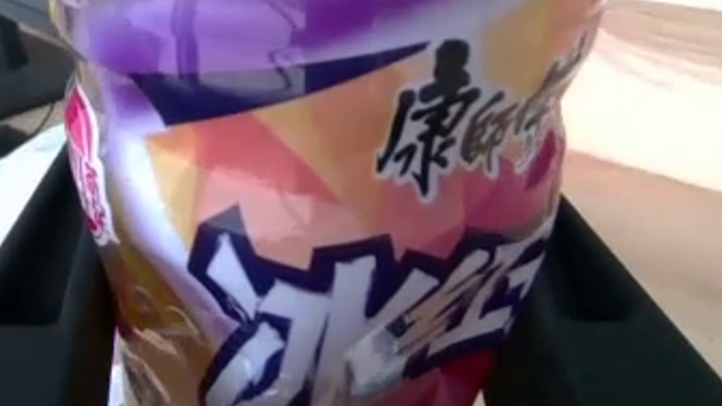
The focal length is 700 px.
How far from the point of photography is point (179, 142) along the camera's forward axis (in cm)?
6.6

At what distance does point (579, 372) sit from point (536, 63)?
3.3 cm

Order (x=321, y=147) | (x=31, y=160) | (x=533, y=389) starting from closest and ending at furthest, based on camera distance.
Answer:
1. (x=321, y=147)
2. (x=533, y=389)
3. (x=31, y=160)

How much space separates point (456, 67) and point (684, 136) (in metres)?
0.529

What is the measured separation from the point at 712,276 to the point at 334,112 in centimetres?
46.9

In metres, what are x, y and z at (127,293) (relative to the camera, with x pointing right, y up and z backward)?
(-0.028, -0.011, -0.084)

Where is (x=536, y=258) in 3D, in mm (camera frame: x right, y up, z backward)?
(20, -6, -88)

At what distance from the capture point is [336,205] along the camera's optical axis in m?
0.068

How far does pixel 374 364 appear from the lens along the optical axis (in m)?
0.081

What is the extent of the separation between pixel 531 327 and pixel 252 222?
37 millimetres

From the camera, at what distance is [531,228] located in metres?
0.082

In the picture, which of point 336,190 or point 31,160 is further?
point 31,160

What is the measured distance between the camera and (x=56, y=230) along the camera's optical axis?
9.2 cm

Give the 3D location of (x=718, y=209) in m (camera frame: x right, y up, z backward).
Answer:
(0.243, -0.002, -0.541)

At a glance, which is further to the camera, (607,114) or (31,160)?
(607,114)

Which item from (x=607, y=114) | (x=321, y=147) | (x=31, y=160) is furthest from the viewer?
(x=607, y=114)

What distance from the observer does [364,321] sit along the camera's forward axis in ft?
0.250

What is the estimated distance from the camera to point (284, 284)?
2.83 inches

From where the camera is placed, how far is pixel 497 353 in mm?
95

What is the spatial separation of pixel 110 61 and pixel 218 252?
22 mm

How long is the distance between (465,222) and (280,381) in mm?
27

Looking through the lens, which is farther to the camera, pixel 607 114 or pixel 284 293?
pixel 607 114

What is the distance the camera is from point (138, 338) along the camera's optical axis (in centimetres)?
8.8
